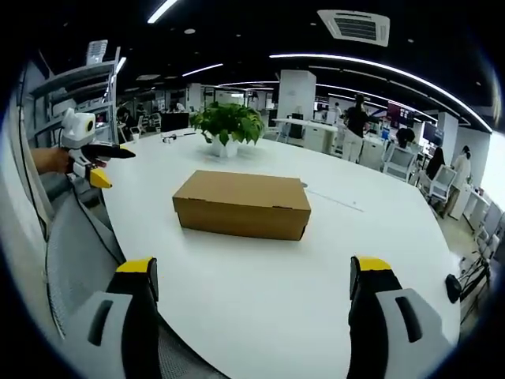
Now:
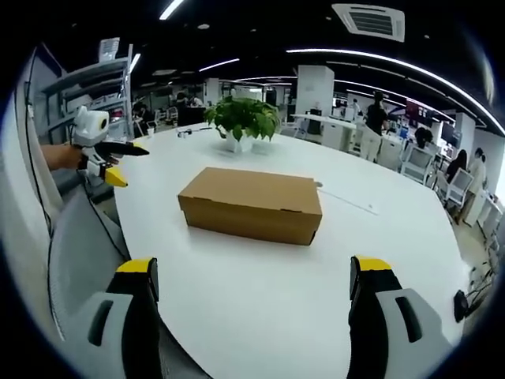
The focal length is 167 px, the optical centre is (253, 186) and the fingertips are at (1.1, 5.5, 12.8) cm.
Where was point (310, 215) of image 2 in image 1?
[300, 211]
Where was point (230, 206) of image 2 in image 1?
[223, 206]
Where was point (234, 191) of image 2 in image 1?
[227, 191]
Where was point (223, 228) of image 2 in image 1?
[217, 228]
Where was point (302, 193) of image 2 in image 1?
[291, 192]
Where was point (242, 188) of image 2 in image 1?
[234, 188]
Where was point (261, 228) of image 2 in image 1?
[254, 226]
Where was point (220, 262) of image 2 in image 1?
[217, 260]
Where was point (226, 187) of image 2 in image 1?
[219, 188]
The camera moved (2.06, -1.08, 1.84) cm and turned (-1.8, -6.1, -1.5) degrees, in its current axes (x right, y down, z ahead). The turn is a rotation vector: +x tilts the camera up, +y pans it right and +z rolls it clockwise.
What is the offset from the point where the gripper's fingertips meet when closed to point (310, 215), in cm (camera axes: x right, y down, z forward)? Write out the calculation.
In image 1: (300, 211)
Lens distortion: small
With the camera's turn undone = (300, 211) rotated by (1.8, 6.1, 1.5) degrees = (319, 208)
Disparity in x = 319 - 310 = 9 px, too small to triangulate
Depth ~ 29.0 cm
Right of the camera ~ 10.4 cm
Down from the camera ~ 5.3 cm
From the fingertips = (right, down, depth) - fingertips = (10.4, 5.3, 29.0) - (1.1, 5.5, 12.8) = (9.3, -0.2, 16.2) cm
Between the fingers? no
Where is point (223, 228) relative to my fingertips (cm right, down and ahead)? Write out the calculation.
In image 1: (217, 228)
Lens distortion: small
With the camera's turn undone = (217, 228) rotated by (1.8, 6.1, 1.5) degrees = (234, 221)
Disparity in x = 234 - 223 = 11 px
Pixels from centre = 234 - 253 = -19 px
Depth = (focal length * move right - pixels from centre * move ahead) / disparity = (167 * 2.06 - (-19) * 1.84) / 11 = (344.02 - (-34.96)) / 11 = 378.98 / 11 = 34.5 cm
Right of the camera ~ -6.4 cm
Down from the camera ~ 8.9 cm
From the fingertips = (right, down, depth) - fingertips = (-6.4, 8.9, 34.5) - (1.1, 5.5, 12.8) = (-7.5, 3.4, 21.7) cm
Between the fingers? no
